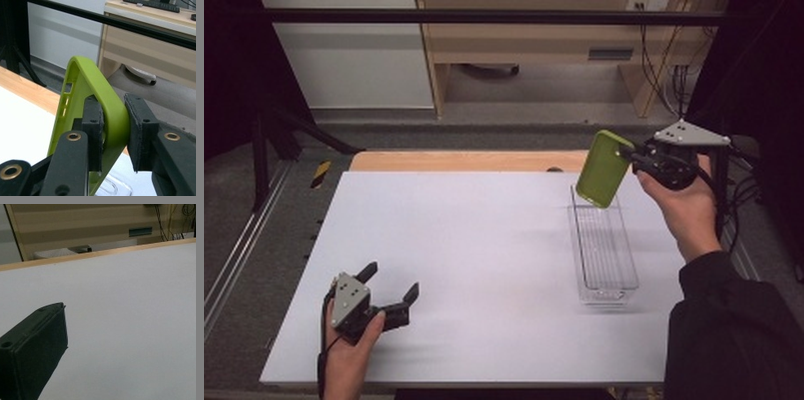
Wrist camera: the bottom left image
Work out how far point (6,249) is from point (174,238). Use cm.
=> 132.7 centimetres
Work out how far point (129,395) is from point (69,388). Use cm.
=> 5.3 centimetres
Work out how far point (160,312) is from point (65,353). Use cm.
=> 13.0 centimetres
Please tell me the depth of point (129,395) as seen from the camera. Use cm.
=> 16.1 centimetres
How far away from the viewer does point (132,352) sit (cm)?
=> 19.9 centimetres
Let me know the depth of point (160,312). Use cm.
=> 25.1 centimetres
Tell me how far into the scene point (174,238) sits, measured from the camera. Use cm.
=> 164.7 centimetres
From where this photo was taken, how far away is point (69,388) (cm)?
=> 17.5 centimetres
